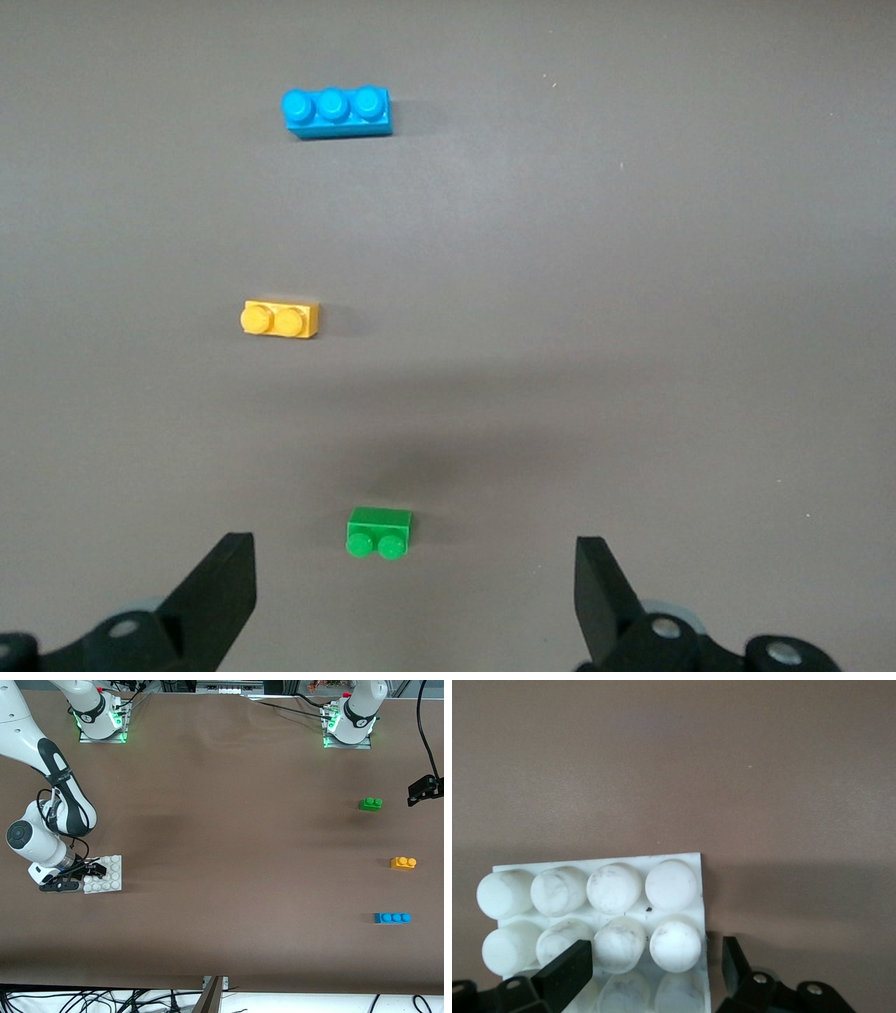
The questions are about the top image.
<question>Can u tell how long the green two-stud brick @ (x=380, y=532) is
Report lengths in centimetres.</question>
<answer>Roughly 7 cm.</answer>
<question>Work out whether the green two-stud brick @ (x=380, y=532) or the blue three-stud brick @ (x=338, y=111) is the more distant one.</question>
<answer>The green two-stud brick.</answer>
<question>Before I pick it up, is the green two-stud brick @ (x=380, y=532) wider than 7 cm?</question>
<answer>No.</answer>
